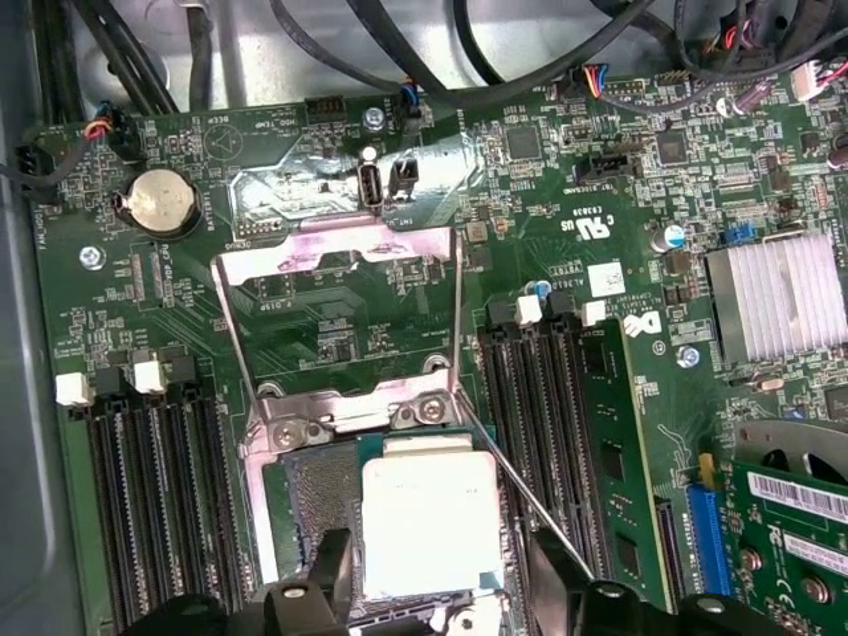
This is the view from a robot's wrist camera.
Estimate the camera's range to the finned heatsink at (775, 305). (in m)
0.187 meters or so.
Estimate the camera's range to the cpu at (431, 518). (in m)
0.166 meters or so.
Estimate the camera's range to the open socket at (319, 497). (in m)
0.167 meters or so.
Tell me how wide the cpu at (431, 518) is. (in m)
About 0.044 meters.
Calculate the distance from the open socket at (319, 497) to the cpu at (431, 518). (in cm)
About 3.6 centimeters, straight-line.
